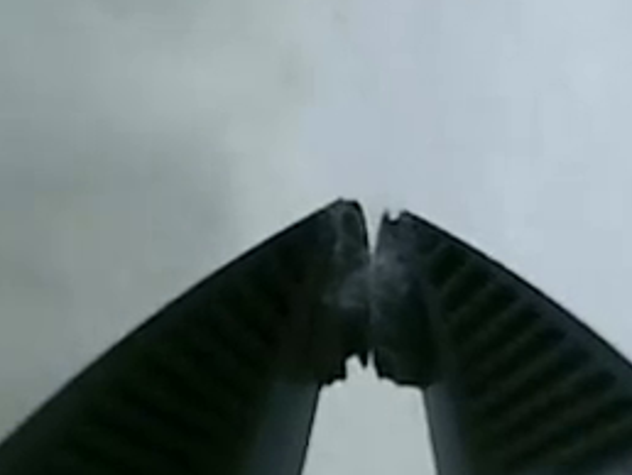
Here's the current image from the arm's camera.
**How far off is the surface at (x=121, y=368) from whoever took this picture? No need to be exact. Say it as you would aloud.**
Eleven centimetres

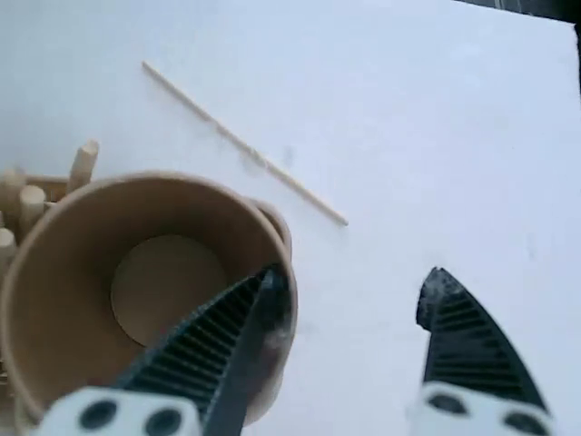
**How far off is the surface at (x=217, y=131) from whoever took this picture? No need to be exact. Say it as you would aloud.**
Thirty-two centimetres

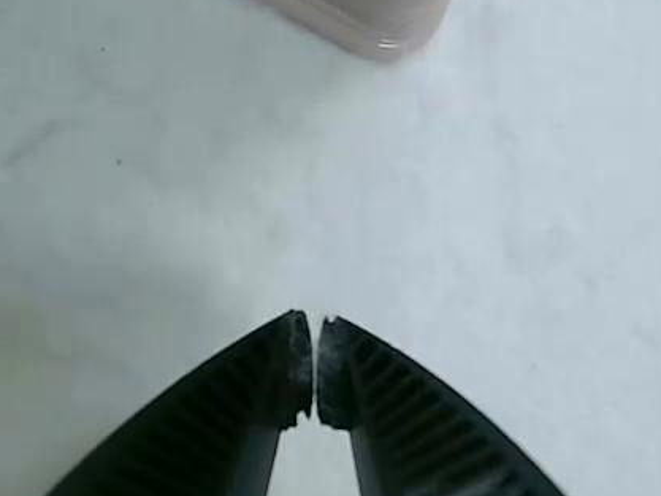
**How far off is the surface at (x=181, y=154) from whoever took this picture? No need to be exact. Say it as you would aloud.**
Sixteen centimetres

